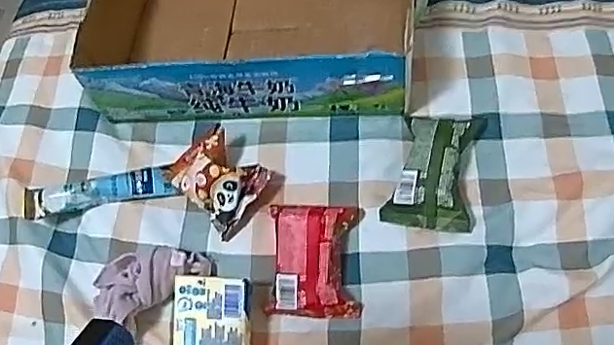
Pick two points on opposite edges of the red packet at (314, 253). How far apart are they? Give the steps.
Physical span ≈ 10.9 cm
Opposite edges: (314, 205), (314, 317)
Span in pixels = 317 − 205 = 112 px
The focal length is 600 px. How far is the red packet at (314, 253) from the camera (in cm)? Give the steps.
Depth = focal length × physical span / span in pixels = 600 × 10.9 / 112 = 58.4 cm
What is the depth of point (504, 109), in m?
0.66
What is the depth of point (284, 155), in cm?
64.1
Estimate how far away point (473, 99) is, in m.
0.67
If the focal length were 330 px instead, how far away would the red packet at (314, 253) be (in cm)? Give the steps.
Depth = focal length × physical span / span in pixels = 330 × 10.9 / 112 = 32.1 cm
